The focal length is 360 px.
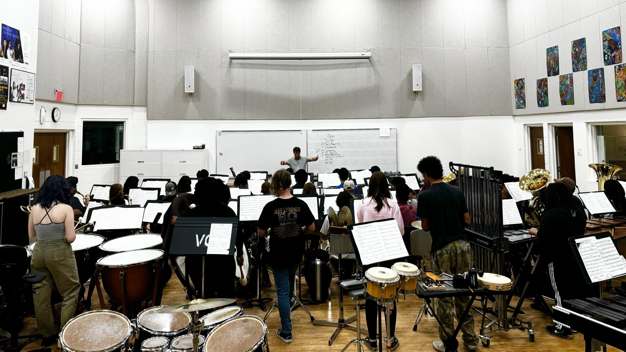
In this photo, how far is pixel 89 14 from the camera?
1034 centimetres

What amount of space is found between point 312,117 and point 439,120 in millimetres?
4002

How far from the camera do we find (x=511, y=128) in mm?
11297

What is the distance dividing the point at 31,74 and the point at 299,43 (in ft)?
23.2

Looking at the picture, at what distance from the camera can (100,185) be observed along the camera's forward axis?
6.71 metres

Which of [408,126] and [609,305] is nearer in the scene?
[609,305]

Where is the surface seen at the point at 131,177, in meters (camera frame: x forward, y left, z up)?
(7.48, 3.75, -0.03)

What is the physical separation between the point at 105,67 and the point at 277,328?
33.1 feet

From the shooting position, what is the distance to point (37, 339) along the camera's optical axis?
11.9 feet

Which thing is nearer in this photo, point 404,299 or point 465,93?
point 404,299

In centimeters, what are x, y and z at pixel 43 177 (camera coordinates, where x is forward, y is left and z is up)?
(962, 716, -4)

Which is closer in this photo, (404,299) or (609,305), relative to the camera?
(609,305)

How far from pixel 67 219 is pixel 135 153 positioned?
792 centimetres

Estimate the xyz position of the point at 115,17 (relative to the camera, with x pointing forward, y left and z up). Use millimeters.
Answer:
(10766, 5885, 4716)

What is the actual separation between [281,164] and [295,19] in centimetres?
466

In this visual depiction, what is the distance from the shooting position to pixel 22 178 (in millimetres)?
6785

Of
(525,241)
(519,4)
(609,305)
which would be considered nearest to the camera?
(609,305)

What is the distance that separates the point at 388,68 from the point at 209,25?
5745 mm

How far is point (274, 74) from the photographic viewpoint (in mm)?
11391

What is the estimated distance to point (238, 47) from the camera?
11.3m

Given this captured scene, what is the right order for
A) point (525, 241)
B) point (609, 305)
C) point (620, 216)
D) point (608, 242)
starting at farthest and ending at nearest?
point (620, 216)
point (525, 241)
point (608, 242)
point (609, 305)

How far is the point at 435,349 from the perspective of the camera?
3451 millimetres

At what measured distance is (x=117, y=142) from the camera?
1128cm
